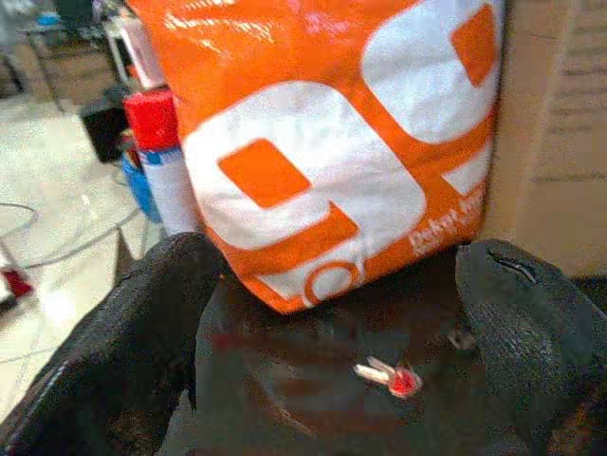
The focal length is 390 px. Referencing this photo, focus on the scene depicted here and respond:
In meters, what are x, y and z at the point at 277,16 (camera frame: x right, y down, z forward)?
(-0.020, -0.144, 0.264)

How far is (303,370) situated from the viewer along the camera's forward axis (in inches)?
13.52

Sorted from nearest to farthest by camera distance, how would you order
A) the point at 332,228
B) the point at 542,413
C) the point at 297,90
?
the point at 542,413 → the point at 297,90 → the point at 332,228

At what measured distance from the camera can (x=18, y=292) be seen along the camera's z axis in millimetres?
1200

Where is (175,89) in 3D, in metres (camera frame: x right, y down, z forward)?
(-0.104, -0.109, 0.306)

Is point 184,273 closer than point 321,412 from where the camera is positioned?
Yes

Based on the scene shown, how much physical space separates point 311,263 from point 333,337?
7.5 cm

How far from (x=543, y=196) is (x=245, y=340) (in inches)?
12.11

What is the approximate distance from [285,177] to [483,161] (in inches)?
7.91

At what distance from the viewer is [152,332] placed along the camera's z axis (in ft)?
0.22

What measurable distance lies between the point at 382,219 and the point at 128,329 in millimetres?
312

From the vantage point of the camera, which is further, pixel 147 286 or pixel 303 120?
pixel 303 120

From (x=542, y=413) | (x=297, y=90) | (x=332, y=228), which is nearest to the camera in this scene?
(x=542, y=413)

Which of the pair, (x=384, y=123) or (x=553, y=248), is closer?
(x=384, y=123)

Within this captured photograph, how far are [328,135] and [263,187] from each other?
6.8 centimetres

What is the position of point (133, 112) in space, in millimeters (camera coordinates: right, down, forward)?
(-166, -110, 368)

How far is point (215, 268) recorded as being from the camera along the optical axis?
3.89 inches

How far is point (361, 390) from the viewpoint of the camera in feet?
1.06

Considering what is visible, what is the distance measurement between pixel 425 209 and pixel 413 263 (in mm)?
83

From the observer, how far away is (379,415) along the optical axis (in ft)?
1.00

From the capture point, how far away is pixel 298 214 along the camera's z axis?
1.087 ft

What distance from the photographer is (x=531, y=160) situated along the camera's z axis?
1.075 ft

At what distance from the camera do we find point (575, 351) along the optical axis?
61 mm
